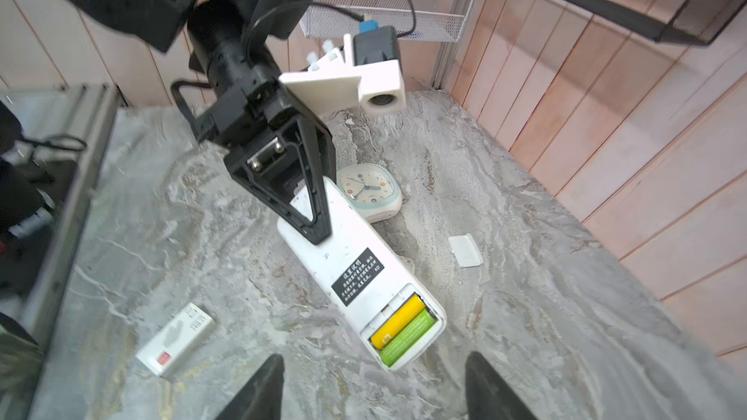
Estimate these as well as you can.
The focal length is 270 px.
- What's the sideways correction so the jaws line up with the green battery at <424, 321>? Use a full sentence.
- To be in line with the green battery at <424, 321>, the fingertips should slide 3.3 cm right.
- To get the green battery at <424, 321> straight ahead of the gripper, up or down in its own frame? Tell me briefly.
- The gripper should go down.
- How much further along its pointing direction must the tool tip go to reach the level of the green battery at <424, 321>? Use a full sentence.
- The forward distance from the fingertips along the gripper's pointing direction to the green battery at <424, 321> is 6.3 cm.
